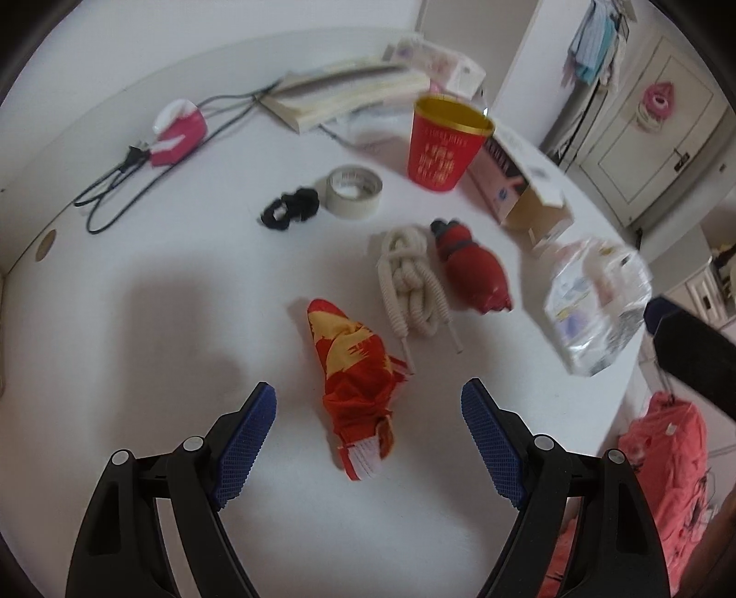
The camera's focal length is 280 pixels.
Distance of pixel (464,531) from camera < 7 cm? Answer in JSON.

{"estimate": false}

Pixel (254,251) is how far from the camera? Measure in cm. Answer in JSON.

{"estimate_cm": 19.5}

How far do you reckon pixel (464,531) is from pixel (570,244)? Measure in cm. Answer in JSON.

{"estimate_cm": 23.7}

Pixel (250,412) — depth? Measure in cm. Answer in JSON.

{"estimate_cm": 8.9}

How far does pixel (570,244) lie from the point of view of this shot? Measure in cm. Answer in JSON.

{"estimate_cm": 19.1}

